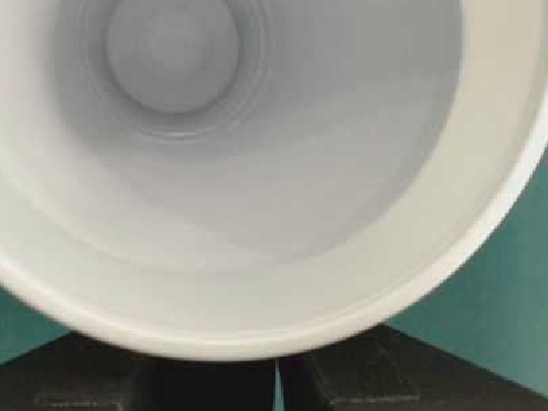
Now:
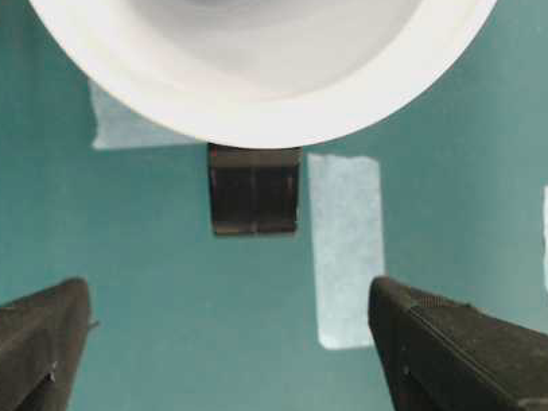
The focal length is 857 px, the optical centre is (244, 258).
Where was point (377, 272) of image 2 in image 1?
out of view
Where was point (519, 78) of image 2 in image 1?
[537, 210]
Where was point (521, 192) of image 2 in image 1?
[543, 340]
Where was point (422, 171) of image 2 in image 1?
[427, 317]
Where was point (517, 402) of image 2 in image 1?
on the gripper
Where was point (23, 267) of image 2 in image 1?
out of view
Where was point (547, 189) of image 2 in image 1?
out of view
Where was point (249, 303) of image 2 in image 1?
out of view
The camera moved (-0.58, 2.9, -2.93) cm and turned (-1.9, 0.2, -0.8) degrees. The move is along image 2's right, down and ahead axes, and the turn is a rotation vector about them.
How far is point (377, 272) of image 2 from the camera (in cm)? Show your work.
In image 1: out of view, so can't triangulate
Depth ≈ 22.0 cm
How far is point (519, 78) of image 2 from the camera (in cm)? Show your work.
In image 1: (537, 210)
Lens distortion: small
With the camera's turn undone = (537, 210) rotated by (1.9, -0.2, 0.8) degrees = (535, 186)
Parallax in y = 186 - 78 = 108 px
Pixels from centre = 186 - 258 = -72 px
Depth = (focal length * move down - pixels from centre * move ahead) / parallax = (857 * 2.9 - (-72) * (-2.93)) / 108 = (2485.3 - 210.96) / 108 = 2274.34 / 108 = 21.1 cm
